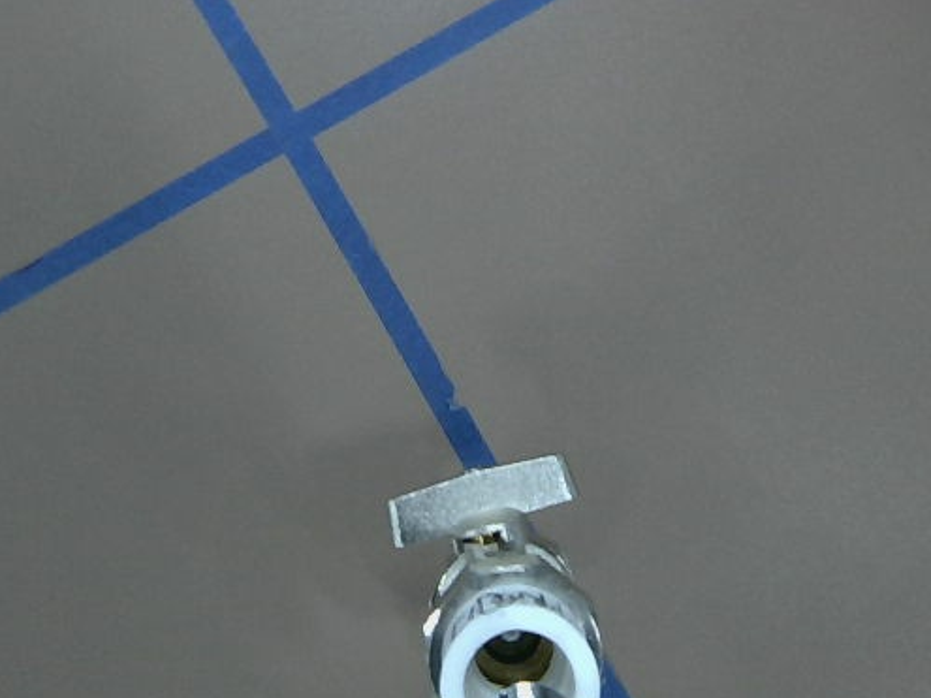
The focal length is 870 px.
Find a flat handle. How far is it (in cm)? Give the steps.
Location: (482, 507)
Opposite edges: (392, 527), (567, 470)
Size in pixels = sqrt((567 - 392)^2 + (527 - 470)^2) = 184 px
Physical size: about 4.9 cm
Depth = focal length * physical size / size in pixels = 870 * 4.9 / 184 = 23.2 cm
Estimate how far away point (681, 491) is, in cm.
27.6
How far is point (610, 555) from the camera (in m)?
0.275
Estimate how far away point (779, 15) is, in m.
0.287
